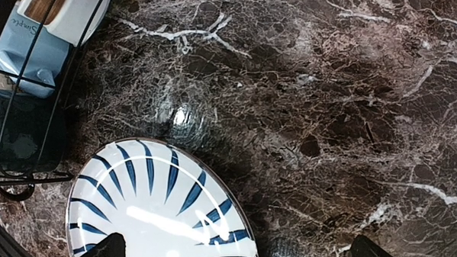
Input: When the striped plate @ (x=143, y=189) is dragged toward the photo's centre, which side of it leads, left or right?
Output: right
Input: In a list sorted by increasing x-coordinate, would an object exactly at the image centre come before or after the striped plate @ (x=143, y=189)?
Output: after
